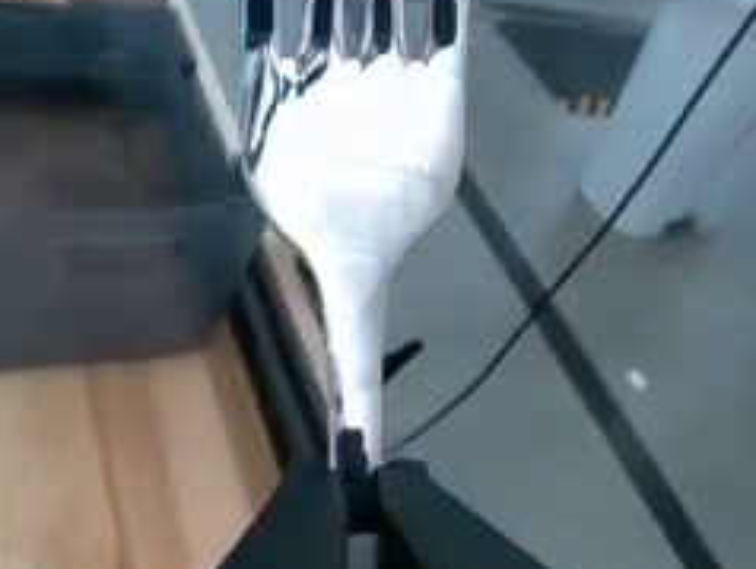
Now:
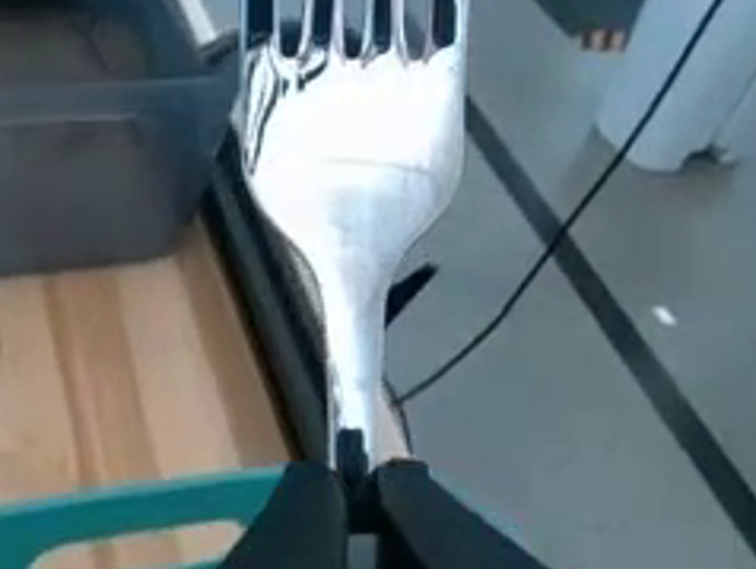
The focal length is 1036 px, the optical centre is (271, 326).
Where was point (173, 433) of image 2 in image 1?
[202, 528]
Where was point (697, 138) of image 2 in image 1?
[676, 207]
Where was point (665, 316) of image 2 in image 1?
[638, 380]
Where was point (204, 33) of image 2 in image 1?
[232, 140]
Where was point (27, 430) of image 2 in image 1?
[71, 513]
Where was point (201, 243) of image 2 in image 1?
[227, 342]
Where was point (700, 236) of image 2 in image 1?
[675, 303]
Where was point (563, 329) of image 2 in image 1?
[541, 390]
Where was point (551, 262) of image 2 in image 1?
[533, 325]
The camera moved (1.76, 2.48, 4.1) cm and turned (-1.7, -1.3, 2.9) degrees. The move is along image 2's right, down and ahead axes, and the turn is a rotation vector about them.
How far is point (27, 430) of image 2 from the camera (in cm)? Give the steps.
Same point in image 1: (71, 513)
Lens distortion: small
Corrected for the turn = (71, 513) rotated by (1.7, 1.3, -2.9) degrees = (105, 490)
Parallax in x = 105 - 27 = 78 px
Pixels from centre = 105 - 271 = -166 px
Depth = (focal length · move right - pixels from centre · move ahead) / parallax = (1036 · 1.76 - (-166) · 4.1) / 78 = (1823.36 - (-680.6)) / 78 = 2503.96 / 78 = 32.1 cm
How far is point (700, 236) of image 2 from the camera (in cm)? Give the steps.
Same point in image 1: (675, 303)
Lens distortion: small
Corrected for the turn = (675, 303) rotated by (1.7, 1.3, -2.9) degrees = (700, 251)
Parallax in y = 251 - 236 = 15 px
Pixels from centre = 251 - 326 = -75 px
Depth = (focal length · move down - pixels from centre · move ahead) / parallax = (1036 · 2.48 - (-75) · 4.1) / 15 = (2569.28 - (-307.5)) / 15 = 2876.78 / 15 = 191.8 cm
